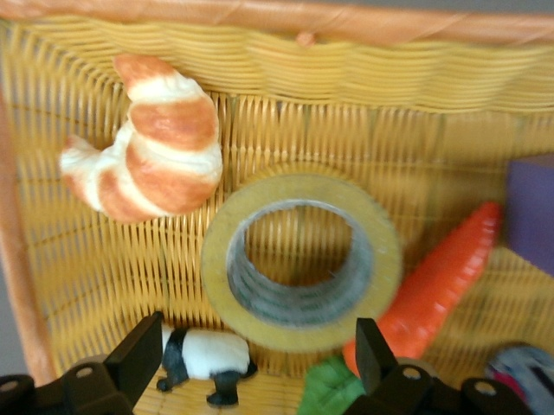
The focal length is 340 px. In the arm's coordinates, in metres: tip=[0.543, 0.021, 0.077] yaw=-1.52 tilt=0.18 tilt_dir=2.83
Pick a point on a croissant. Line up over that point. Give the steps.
Croissant: pixel (155, 151)
Where the gripper would land: (272, 267)
Offset right in the picture ≈ -0.056 m
Offset up in the picture ≈ 0.089 m
Picture right, in the arm's axes = (cos(yaw), sin(yaw)) = (cos(-1.52), sin(-1.52)) = (0.051, -0.999)
Picture up, in the arm's axes = (-sin(yaw), cos(yaw)) = (0.999, 0.051)
Move = offset right · picture right + offset up · picture up = -0.056 · (0.051, -0.999) + 0.089 · (0.999, 0.051) = (0.086, 0.060) m
Goal = tip + move = (0.543, 0.021) + (0.086, 0.060) = (0.629, 0.081) m
Distance to move = √(0.086² + 0.060²) = 0.105 m
Lined up to begin with (within 0.02 m)? 0.105 ≥ 0.02, so no
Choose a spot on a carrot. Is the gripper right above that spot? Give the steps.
Carrot: pixel (446, 281)
Where the gripper would land: (272, 267)
Offset right in the picture ≈ 0.110 m
Offset up in the picture ≈ 0.005 m, ignoring height (the point only appears below the landing spot because of the viewpoint)
Picture right, in the arm's axes = (cos(yaw), sin(yaw)) = (cos(-1.52), sin(-1.52)) = (0.051, -0.999)
Picture up, in the arm's axes = (-sin(yaw), cos(yaw)) = (0.999, 0.051)
Move = offset right · picture right + offset up · picture up = 0.110 · (0.051, -0.999) + 0.005 · (0.999, 0.051) = (0.011, -0.110) m
Goal = tip + move = (0.543, 0.021) + (0.011, -0.110) = (0.554, -0.089) m
Distance to move = √(0.011² + (-0.110)²) = 0.111 m
Lined up (within 0.02 m)? 0.111 ≥ 0.02, so no
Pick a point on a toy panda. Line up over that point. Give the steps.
Toy panda: pixel (209, 355)
Where the gripper would land: (272, 267)
Offset right in the picture ≈ -0.044 m
Offset up in the picture ≈ -0.056 m
Picture right, in the arm's axes = (cos(yaw), sin(yaw)) = (cos(-1.52), sin(-1.52)) = (0.051, -0.999)
Picture up, in the arm's axes = (-sin(yaw), cos(yaw)) = (0.999, 0.051)
Move = offset right · picture right + offset up · picture up = -0.044 · (0.051, -0.999) + (-0.056) · (0.999, 0.051) = (-0.058, 0.041) m
Goal = tip + move = (0.543, 0.021) + (-0.058, 0.041) = (0.485, 0.062) m
Distance to move = √((-0.058)² + 0.041²) = 0.071 m
Lined up to begin with (within 0.02 m)? 0.071 ≥ 0.02, so no
